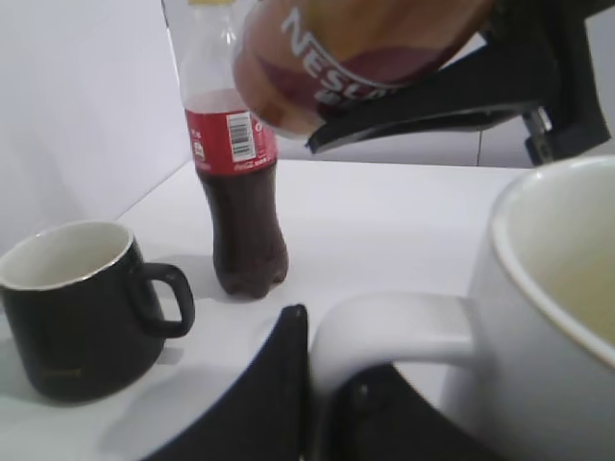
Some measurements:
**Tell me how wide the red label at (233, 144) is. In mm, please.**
59 mm

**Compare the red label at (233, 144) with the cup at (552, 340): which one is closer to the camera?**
the cup

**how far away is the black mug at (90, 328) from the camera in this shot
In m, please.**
0.280 m

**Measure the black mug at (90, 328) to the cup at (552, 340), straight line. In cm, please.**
27.2 cm

